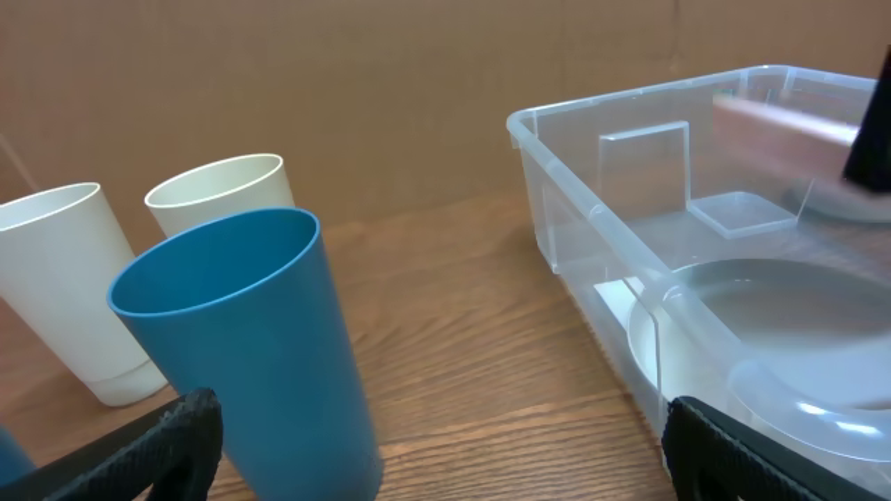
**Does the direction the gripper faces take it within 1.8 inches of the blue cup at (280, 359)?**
No.

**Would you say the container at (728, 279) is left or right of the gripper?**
Right.

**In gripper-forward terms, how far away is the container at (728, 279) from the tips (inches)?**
Roughly 10.0 inches.

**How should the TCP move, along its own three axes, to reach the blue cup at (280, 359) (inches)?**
2.7 inches to the left, 1.9 inches down, 3.0 inches forward.

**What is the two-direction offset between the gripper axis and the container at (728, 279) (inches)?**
9.2 inches to the right, 4.4 inches down.

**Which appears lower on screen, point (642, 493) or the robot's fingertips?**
Point (642, 493).

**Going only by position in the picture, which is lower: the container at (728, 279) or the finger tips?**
The finger tips.

